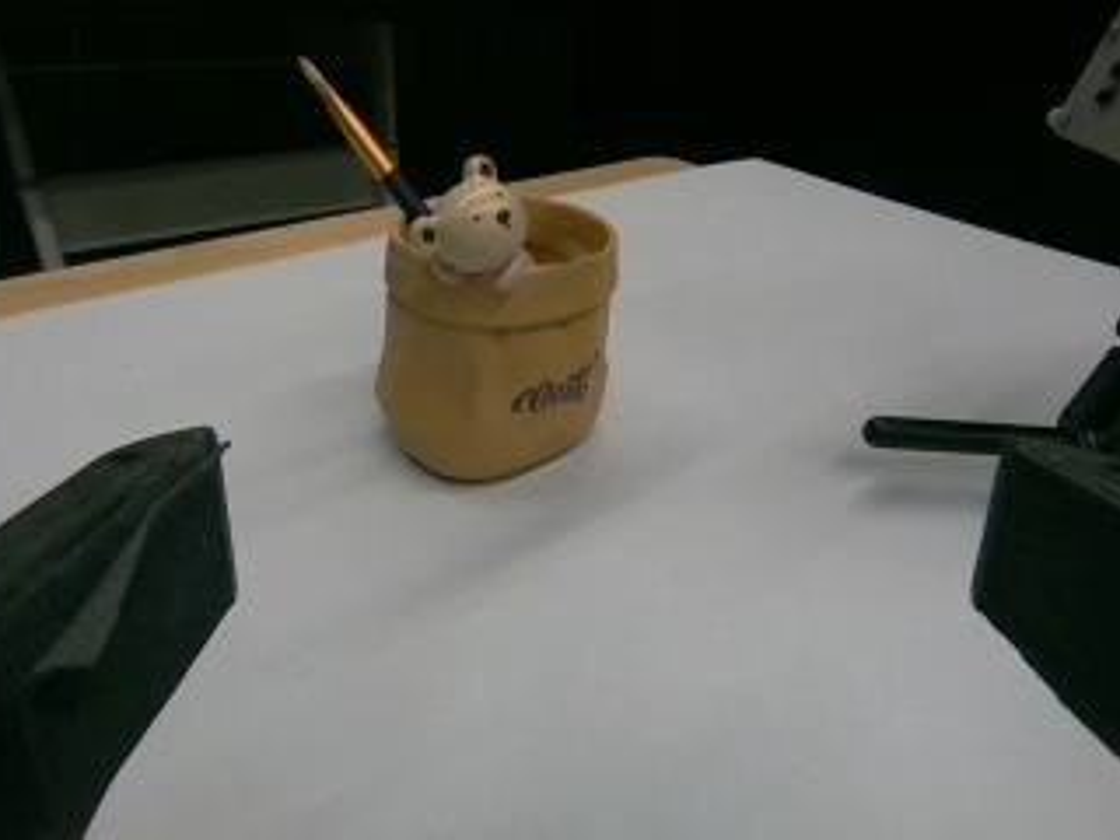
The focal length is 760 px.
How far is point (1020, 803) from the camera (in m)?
0.177
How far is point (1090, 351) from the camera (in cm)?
38.1
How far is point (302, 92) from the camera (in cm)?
165.6
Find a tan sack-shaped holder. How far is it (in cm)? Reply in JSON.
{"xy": [491, 376], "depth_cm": 24.1}
